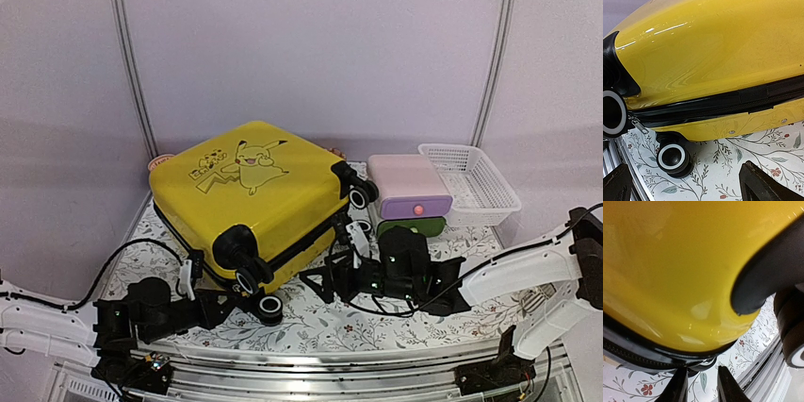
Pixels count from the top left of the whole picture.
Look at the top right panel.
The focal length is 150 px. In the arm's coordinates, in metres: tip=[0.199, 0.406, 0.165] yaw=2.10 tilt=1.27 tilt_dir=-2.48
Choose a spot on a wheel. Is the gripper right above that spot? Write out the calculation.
Wheel: at (609, 112)
Where the gripper would land: (726, 193)
Error right in the image: about -0.070 m
Error up in the image: about 0.056 m
Image right, in the arm's axes = (cos(yaw), sin(yaw)) = (cos(2.10), sin(2.10)) = (-0.505, 0.863)
Image up, in the arm's axes = (-sin(yaw), cos(yaw)) = (-0.863, -0.505)
Move = error right * image right + error up * image up = -0.070 * (-0.505, 0.863) + 0.056 * (-0.863, -0.505) = (-0.013, -0.089) m
New position = tip + move = (0.199, 0.406) + (-0.013, -0.089) = (0.186, 0.317) m
Distance to move = sqrt((-0.013)^2 + (-0.089)^2) = 0.090 m
Lined up (within 0.02 m)? 0.090 >= 0.02, so no
